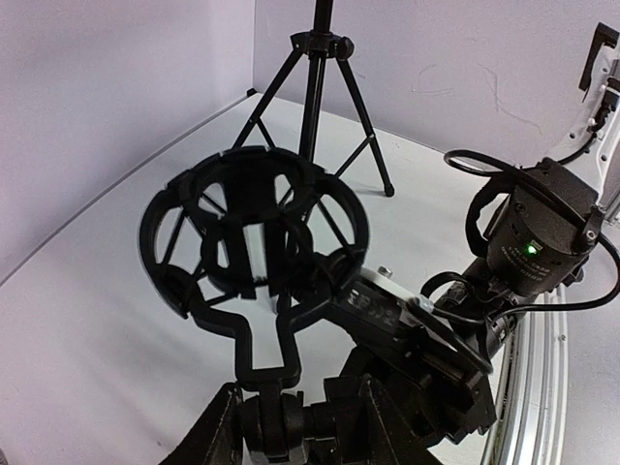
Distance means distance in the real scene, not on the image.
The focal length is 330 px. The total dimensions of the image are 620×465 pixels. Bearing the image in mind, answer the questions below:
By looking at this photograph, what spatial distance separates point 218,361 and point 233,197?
0.917ft

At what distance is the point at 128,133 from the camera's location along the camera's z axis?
1.868ft

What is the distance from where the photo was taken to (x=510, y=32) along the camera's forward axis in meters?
0.516

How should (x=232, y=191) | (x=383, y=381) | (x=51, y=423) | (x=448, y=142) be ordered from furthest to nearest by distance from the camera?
(x=448, y=142) > (x=51, y=423) > (x=383, y=381) > (x=232, y=191)

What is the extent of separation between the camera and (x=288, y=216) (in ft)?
0.390

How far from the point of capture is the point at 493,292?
181 mm

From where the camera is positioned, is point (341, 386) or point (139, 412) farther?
point (139, 412)

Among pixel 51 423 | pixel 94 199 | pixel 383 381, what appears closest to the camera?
pixel 383 381

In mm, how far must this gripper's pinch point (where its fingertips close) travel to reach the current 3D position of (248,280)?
52

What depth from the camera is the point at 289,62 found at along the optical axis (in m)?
0.373

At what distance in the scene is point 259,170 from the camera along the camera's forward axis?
5.57 inches

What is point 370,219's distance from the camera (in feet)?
1.783

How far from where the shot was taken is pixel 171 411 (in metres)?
0.306

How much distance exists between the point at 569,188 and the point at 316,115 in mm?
262

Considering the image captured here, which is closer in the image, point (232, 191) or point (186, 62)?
point (232, 191)

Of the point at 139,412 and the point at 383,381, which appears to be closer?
the point at 383,381

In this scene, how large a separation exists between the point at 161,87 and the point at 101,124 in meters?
0.159

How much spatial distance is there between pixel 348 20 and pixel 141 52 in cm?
46.8

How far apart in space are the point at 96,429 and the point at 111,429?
0.81 inches

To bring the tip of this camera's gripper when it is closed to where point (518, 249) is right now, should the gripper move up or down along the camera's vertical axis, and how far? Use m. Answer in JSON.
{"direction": "up", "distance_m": 0.041}

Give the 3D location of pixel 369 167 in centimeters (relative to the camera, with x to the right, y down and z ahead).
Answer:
(13.9, -12.1, 65.1)

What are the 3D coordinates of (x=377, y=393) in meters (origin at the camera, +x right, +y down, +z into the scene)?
(0.020, 0.044, 0.079)

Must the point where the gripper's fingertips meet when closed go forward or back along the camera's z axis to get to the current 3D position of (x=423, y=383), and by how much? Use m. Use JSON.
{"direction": "forward", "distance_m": 0.056}

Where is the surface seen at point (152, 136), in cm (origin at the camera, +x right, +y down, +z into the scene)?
(-31.3, -19.2, 63.3)

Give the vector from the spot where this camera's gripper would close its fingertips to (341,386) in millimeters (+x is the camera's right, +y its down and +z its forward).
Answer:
(12, -5, -2)

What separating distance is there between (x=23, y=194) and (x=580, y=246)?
65.0 centimetres

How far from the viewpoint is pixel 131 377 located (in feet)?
1.067
